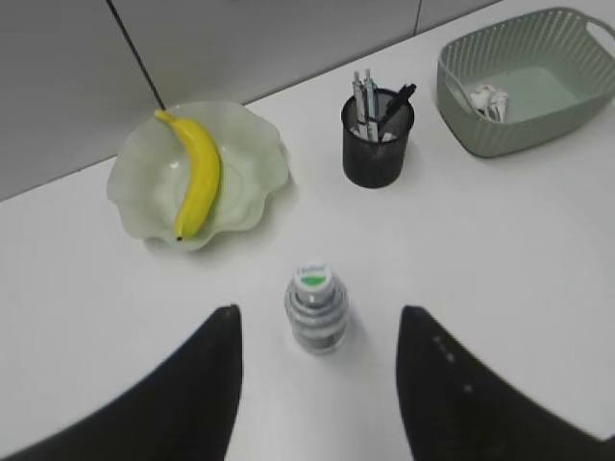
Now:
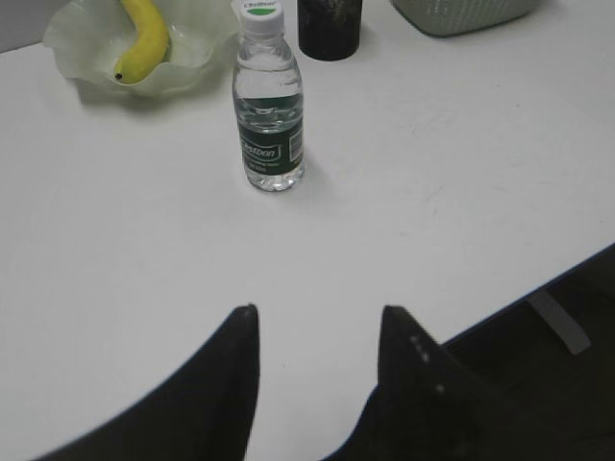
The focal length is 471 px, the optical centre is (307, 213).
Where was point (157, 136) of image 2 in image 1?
[215, 285]
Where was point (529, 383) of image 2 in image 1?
hidden
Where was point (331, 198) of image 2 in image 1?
[372, 365]
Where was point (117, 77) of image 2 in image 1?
[179, 239]
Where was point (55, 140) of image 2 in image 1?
[127, 288]
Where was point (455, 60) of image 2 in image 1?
[497, 189]
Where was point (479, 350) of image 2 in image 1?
hidden
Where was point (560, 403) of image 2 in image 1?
hidden
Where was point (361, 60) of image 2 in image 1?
[405, 184]
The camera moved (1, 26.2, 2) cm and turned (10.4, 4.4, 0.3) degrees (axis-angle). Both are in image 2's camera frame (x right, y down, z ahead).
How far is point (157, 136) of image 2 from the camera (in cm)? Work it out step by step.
Same point in image 1: (215, 285)
Lens distortion: small
Without the rotation = (215, 285) rotated by (-10.4, -4.4, -0.3) degrees = (172, 379)
Parallax in y = 379 − 136 = 243 px
Pixels from centre = 379 − 213 = 166 px
Depth = (focal length × move down − pixels from centre × move ahead) ÷ parallax = (471 × 26.2 − 166 × 2) ÷ 243 = (12340.2 − 332) ÷ 243 = 12008.2 ÷ 243 = 49.4 cm
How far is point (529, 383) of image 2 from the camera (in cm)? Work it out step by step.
Same point in image 1: hidden, so can't triangulate
Depth by eye ≈ 104.3 cm
